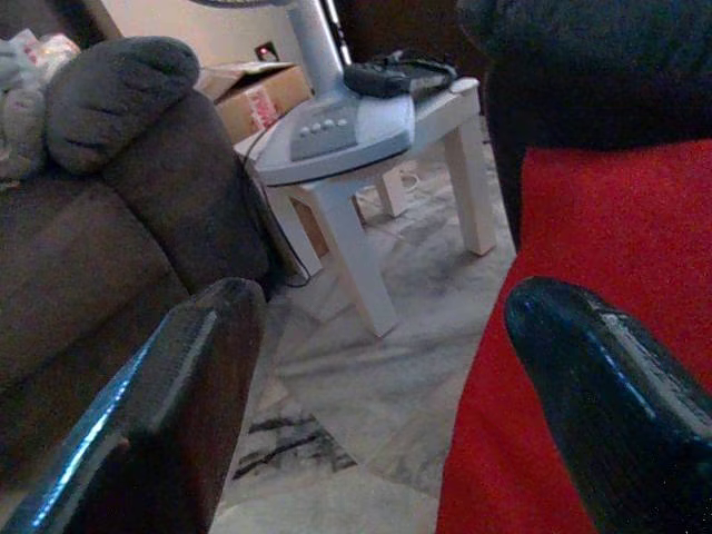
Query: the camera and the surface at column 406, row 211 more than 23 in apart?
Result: Yes.
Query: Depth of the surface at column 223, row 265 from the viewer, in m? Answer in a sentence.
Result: The depth of the surface at column 223, row 265 is 0.873 m.
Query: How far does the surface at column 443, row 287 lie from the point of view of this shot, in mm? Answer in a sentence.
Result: From the lens, the surface at column 443, row 287 is about 872 mm away.
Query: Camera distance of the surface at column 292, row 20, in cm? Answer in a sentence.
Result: The distance from the camera to the surface at column 292, row 20 is 61.9 cm.
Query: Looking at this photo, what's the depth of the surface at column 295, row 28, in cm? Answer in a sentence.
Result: Looking through the camera, the surface at column 295, row 28 is about 63.1 cm away.
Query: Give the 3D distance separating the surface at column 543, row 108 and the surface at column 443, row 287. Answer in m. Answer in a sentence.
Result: The surface at column 543, row 108 and the surface at column 443, row 287 are 0.540 m apart.
